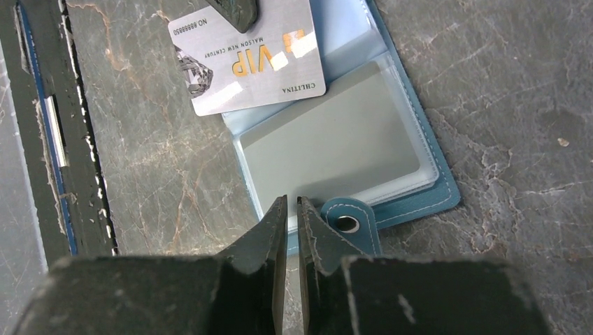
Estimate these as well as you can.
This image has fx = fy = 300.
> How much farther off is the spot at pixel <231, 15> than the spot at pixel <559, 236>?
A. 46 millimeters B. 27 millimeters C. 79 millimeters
B.
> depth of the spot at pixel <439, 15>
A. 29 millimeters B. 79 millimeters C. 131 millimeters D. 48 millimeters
C.
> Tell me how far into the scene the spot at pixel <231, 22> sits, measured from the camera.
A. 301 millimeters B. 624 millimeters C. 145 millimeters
C.
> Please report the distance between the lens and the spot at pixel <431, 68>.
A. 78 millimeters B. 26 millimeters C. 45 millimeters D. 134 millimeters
D.
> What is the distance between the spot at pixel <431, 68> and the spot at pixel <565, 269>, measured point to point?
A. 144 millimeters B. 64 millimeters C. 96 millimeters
C.
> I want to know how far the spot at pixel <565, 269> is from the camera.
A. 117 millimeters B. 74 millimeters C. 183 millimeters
A.
